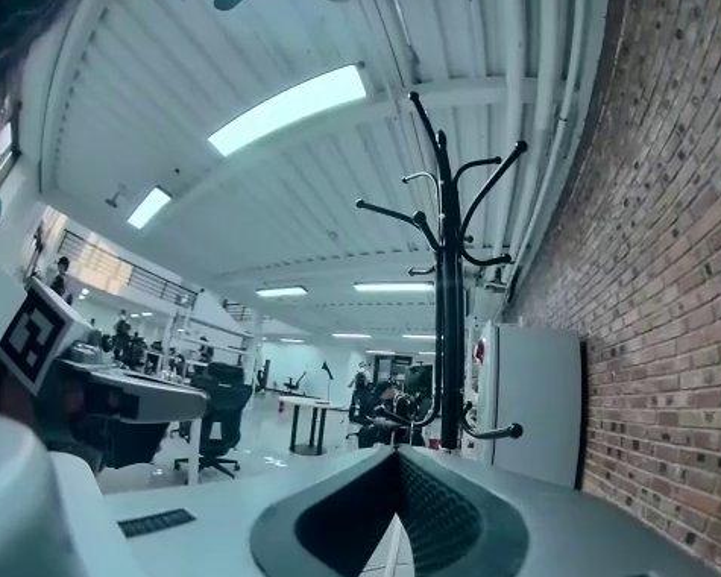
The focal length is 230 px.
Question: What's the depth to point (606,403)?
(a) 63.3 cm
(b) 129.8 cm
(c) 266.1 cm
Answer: a

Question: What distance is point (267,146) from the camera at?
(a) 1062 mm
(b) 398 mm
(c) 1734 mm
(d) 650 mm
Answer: c

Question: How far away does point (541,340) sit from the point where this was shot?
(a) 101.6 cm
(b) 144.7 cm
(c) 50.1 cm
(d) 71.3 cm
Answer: a

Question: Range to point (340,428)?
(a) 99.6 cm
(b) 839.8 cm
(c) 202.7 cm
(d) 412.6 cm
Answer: d

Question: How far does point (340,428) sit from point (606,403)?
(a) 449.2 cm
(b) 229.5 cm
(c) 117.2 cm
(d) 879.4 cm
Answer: a

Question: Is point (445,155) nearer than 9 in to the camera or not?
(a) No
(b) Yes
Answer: a

